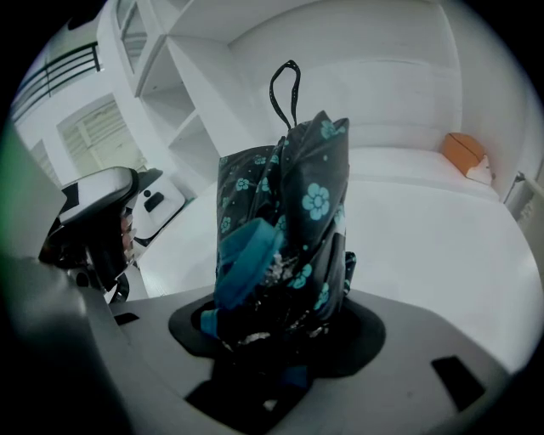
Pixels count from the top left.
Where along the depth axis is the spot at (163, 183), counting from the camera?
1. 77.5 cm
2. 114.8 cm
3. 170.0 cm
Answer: 1.
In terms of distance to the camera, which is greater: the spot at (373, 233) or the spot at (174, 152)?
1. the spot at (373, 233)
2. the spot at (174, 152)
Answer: 2.
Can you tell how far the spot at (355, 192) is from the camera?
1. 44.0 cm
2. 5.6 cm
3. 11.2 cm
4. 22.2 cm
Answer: 4.
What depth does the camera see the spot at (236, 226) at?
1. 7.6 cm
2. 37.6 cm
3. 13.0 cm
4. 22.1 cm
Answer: 1.
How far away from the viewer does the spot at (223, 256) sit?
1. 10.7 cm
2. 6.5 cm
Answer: 2.
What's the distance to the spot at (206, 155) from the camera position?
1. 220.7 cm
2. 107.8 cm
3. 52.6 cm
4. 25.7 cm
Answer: 3.
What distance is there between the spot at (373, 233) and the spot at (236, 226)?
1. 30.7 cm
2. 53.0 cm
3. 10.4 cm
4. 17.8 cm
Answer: 4.
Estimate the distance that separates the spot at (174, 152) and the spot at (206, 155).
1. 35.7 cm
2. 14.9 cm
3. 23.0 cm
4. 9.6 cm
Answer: 2.
